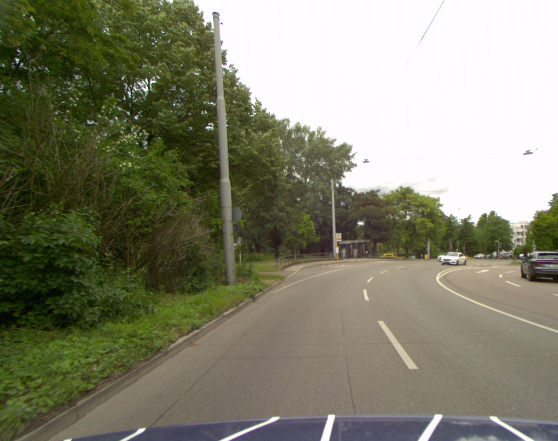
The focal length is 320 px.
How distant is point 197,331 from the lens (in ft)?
20.5

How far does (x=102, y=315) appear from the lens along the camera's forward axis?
558 centimetres

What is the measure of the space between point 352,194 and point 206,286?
51.6 metres

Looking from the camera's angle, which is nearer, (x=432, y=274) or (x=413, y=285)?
(x=413, y=285)

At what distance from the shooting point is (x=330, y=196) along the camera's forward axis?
47.9 metres

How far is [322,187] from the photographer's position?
47.0 metres

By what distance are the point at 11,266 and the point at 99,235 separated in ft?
6.21

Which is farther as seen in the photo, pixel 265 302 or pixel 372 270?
pixel 372 270

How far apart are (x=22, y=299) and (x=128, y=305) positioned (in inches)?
67.9

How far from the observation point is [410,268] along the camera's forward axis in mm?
26312

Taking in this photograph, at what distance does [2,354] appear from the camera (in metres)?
4.53

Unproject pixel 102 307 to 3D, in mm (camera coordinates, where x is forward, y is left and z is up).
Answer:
(5621, 2802, -1456)

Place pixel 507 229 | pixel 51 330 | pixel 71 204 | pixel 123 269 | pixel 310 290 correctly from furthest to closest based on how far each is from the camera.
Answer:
1. pixel 507 229
2. pixel 310 290
3. pixel 123 269
4. pixel 71 204
5. pixel 51 330

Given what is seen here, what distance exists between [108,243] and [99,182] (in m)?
1.22

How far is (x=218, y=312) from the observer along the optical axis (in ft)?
25.7

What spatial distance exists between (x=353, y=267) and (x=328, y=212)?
23461 millimetres

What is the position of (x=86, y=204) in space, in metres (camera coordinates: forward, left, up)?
(6.76, 3.51, 0.24)

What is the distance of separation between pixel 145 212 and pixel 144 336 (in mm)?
4260

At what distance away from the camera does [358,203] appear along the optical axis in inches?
1947

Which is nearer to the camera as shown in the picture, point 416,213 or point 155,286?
point 155,286

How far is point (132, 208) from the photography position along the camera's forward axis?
820 centimetres

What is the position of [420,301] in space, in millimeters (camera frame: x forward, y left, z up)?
(9920, -4888, -2730)

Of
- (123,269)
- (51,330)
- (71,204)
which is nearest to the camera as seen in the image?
(51,330)
